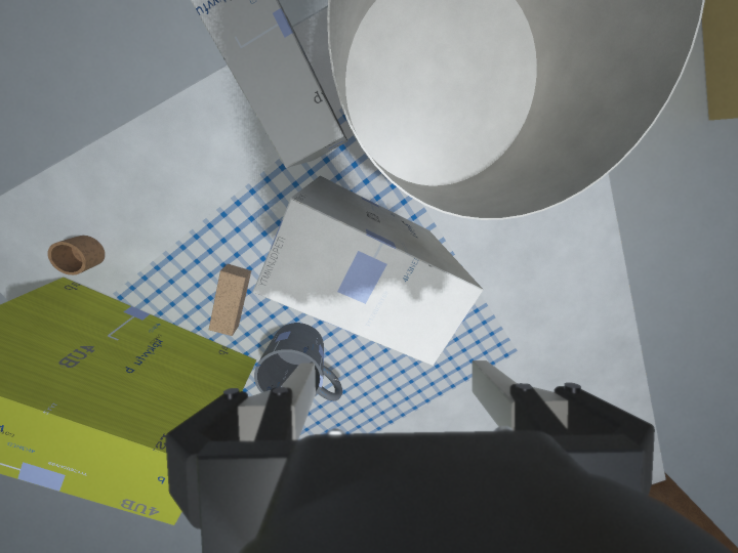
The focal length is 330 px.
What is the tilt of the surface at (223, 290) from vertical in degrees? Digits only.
90

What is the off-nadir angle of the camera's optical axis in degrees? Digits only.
21

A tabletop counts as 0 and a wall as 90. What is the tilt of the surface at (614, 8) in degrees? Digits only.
89

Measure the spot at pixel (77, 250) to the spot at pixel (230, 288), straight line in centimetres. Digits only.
15.9

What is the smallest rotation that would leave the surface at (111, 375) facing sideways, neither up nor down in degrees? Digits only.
0

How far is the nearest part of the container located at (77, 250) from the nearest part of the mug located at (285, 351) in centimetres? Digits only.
21.2

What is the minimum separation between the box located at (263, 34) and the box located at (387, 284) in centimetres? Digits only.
1.7

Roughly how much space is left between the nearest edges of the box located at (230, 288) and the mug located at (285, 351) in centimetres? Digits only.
4.4

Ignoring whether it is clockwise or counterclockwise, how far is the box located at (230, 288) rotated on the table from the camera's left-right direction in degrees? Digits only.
71

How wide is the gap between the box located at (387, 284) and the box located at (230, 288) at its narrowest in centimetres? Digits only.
7.5

